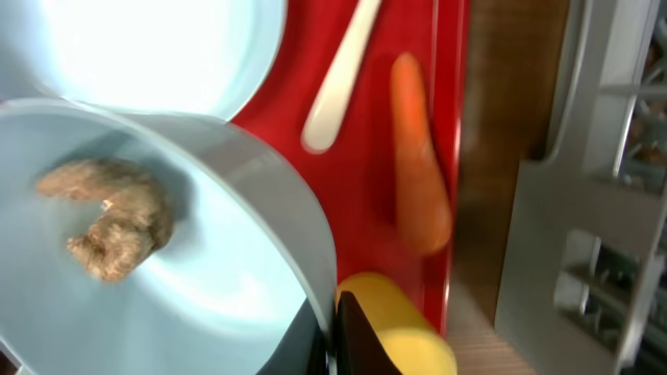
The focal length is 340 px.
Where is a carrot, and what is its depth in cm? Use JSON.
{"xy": [422, 202], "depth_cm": 22.2}
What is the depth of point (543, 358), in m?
0.245
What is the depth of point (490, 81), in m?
0.239
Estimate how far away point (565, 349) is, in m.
0.225
